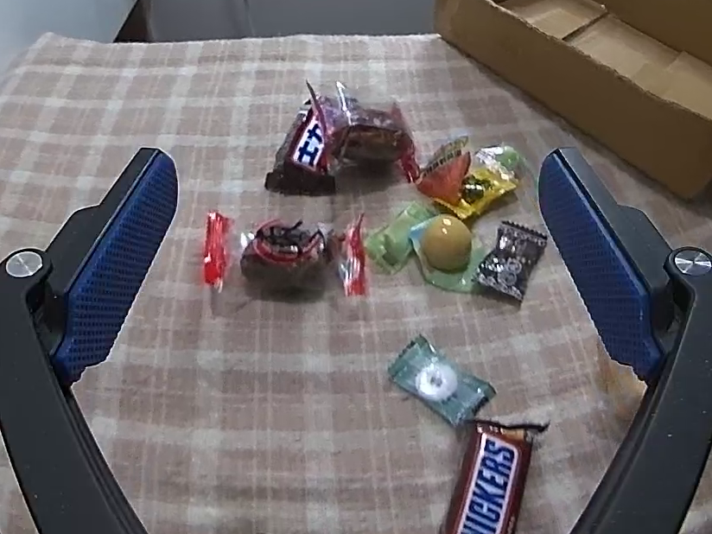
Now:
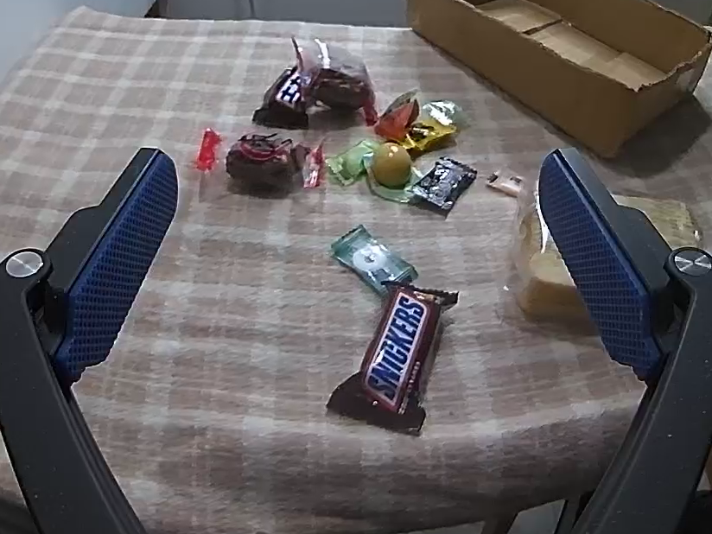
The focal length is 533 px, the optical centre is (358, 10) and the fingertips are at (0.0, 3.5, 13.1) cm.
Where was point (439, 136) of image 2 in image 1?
[499, 195]
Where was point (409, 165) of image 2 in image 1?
[467, 240]
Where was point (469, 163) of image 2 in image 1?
[535, 225]
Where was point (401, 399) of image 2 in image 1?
out of view
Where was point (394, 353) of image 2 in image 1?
[485, 513]
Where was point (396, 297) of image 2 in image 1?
[479, 441]
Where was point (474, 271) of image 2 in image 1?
[559, 377]
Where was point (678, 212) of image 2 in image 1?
out of view
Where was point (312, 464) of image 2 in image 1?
out of view
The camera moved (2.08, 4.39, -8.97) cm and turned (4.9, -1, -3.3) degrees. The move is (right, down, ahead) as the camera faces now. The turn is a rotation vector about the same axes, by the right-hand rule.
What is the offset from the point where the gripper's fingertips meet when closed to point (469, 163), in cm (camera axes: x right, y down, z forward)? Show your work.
In image 1: (535, 225)
Lens distortion: too large to triangulate
Depth ~ 34.4 cm
Right of the camera ~ 7.5 cm
Down from the camera ~ 10.4 cm
Offset = (right, down, depth) - fingertips = (7.5, 10.4, 34.4) - (0.0, 3.5, 13.1) = (7.5, 6.9, 21.3) cm
Between the fingers? no
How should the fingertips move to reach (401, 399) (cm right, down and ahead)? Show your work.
In image 1: out of view, so can't triangulate
Depth ~ 17.9 cm
Right of the camera ~ 1.8 cm
Down from the camera ~ 16.3 cm
Offset = (right, down, depth) - fingertips = (1.8, 16.3, 17.9) - (0.0, 3.5, 13.1) = (1.8, 12.8, 4.8) cm
Between the fingers? no
